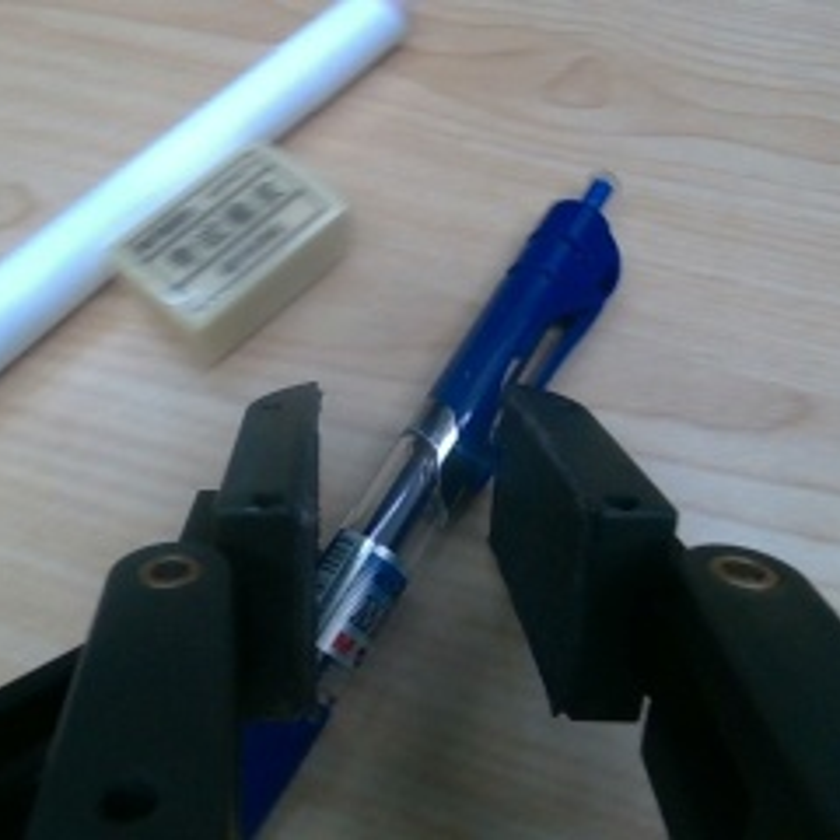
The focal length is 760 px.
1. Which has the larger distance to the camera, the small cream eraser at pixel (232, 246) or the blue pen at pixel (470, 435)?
The small cream eraser
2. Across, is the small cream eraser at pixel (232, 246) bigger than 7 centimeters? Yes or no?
No
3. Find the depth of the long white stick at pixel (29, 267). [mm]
118 millimeters
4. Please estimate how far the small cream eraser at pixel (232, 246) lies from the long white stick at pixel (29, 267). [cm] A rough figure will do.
3 centimeters
